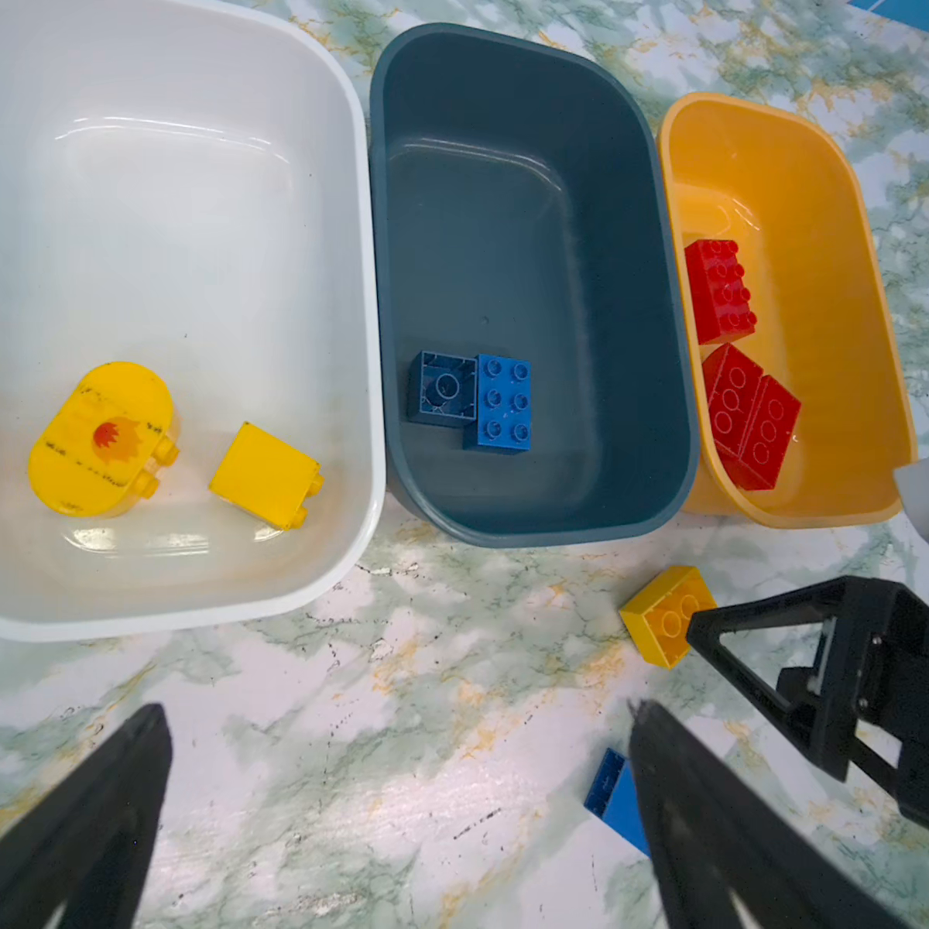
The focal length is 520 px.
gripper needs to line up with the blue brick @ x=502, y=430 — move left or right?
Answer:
Right.
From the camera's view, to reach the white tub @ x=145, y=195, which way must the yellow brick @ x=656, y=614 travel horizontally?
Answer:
Left.
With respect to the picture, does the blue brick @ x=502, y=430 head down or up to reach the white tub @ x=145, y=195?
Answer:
Up.
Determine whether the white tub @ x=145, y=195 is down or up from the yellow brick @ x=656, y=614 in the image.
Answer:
Up.
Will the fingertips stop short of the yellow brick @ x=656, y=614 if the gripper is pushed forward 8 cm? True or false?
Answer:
True.
